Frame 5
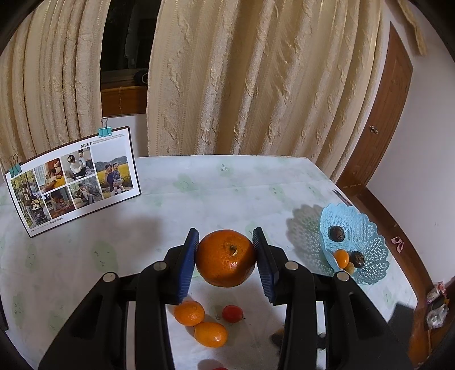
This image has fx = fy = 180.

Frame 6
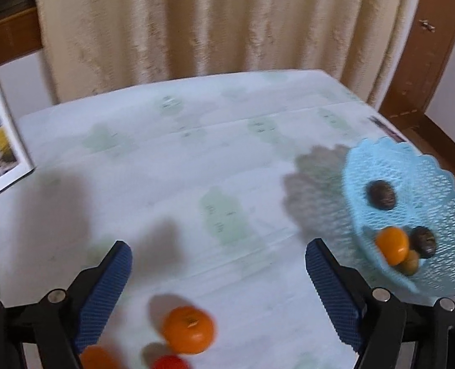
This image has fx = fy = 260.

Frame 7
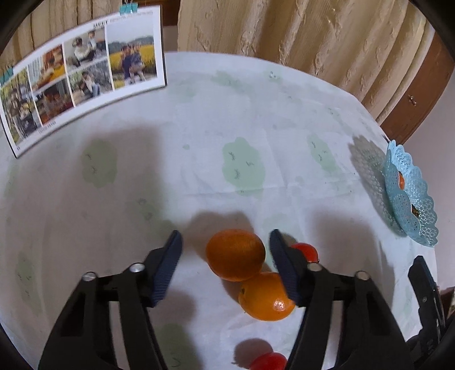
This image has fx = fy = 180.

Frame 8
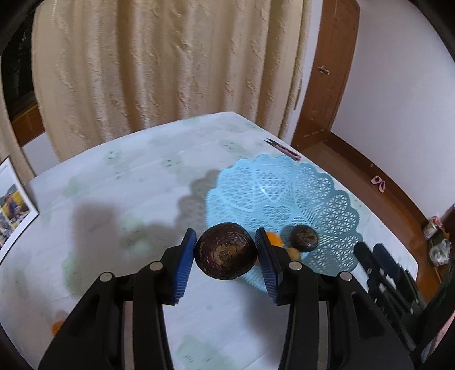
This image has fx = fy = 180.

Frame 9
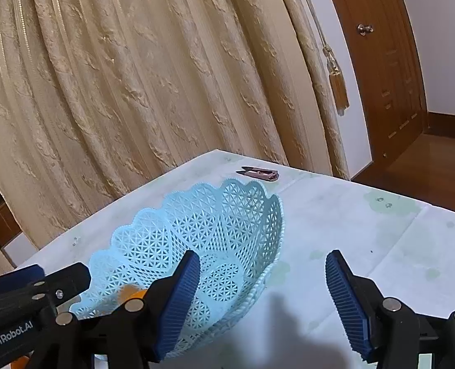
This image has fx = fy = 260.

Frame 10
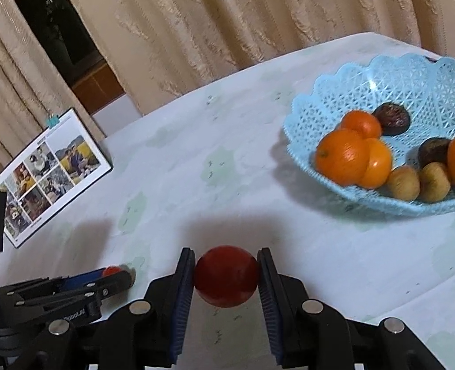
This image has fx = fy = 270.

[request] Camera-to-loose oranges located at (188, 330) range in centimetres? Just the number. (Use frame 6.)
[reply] 15.4
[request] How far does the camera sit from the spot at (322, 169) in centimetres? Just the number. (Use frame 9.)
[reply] 96.2
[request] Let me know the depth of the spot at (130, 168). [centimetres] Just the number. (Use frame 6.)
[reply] 28.3
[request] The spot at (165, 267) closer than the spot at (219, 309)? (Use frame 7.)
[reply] yes
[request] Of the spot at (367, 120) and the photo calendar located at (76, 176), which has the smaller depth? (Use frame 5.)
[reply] photo calendar located at (76, 176)
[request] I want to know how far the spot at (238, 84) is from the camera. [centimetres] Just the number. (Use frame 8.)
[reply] 68.4
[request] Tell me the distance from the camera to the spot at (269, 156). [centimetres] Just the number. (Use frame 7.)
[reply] 18.7
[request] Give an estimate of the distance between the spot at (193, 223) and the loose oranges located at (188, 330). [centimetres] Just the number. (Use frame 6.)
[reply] 11.2
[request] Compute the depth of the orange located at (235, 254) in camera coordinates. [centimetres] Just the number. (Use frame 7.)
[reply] 9.7
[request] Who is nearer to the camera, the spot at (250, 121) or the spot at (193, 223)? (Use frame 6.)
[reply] spot at (193, 223)
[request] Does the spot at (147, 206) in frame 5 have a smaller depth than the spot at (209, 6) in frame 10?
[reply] yes
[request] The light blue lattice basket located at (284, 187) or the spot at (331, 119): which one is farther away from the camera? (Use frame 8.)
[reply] spot at (331, 119)
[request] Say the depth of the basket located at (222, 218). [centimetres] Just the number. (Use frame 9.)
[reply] 27.7
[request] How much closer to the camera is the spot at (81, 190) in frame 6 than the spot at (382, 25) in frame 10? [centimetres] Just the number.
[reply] 35.9
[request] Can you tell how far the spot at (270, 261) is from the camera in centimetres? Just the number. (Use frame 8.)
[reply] 8.0
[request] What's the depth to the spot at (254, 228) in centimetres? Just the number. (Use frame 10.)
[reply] 22.6
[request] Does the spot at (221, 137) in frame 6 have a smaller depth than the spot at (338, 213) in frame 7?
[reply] no
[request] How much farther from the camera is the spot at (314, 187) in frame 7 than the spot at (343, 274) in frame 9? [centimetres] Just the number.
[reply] 8.9
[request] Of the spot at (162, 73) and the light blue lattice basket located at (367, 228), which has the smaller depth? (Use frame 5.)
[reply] light blue lattice basket located at (367, 228)
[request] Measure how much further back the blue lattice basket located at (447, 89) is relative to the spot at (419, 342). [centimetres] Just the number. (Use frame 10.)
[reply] 14.2
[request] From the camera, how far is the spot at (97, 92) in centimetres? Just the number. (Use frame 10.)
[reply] 75.2
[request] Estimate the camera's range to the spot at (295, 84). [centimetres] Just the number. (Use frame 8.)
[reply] 77.3
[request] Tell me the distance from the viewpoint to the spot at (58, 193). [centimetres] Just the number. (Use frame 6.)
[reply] 24.8
